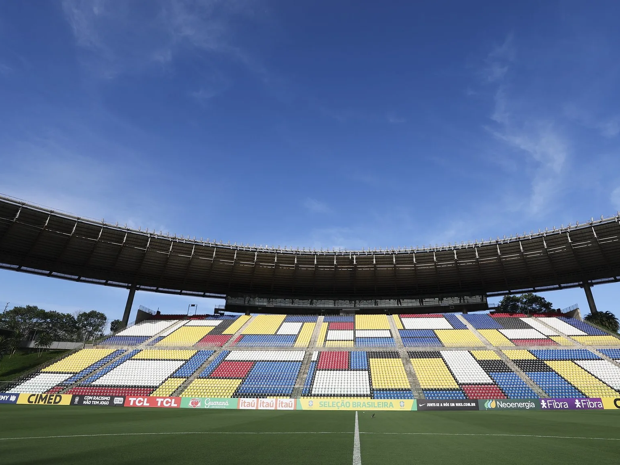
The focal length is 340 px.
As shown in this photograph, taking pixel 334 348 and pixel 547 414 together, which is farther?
pixel 334 348

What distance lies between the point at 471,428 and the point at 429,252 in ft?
103

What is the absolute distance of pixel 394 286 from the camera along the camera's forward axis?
1924 inches

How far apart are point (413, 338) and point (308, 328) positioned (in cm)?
1310

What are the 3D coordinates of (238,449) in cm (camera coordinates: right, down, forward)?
(-181, 566, 885)

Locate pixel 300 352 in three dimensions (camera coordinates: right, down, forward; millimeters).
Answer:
(-840, 12936, 36171)

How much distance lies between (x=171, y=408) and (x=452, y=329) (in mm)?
31381

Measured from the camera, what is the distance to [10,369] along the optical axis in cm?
3930

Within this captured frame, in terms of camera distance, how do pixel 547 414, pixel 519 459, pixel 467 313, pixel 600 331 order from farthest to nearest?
pixel 467 313, pixel 600 331, pixel 547 414, pixel 519 459

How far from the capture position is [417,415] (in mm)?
20213

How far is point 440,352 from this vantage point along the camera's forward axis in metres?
34.4

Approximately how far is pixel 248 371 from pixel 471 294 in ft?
108

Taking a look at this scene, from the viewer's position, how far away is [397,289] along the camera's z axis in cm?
4943

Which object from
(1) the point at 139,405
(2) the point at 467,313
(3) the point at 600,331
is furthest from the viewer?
(2) the point at 467,313

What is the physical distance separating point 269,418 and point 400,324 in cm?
2911

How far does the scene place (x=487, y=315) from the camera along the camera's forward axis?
1752 inches

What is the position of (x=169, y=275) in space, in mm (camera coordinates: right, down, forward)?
(-19317, 6130, 48182)

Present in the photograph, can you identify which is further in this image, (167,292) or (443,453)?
(167,292)

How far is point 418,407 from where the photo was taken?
23189 mm

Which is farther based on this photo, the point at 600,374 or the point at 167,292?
the point at 167,292

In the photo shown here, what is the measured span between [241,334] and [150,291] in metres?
16.5

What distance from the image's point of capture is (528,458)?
7637 millimetres

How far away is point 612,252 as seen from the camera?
36.7 m
